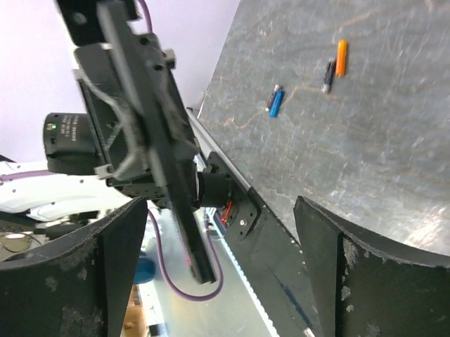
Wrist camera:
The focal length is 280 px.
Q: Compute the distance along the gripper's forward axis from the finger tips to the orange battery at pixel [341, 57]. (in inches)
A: Around 9.2 in to go.
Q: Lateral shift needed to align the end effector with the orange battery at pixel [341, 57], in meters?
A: 0.148 m right, roughly.
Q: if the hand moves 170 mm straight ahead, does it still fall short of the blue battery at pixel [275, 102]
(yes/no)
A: yes
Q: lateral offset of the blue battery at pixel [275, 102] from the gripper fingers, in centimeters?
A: About 8.5 cm right.
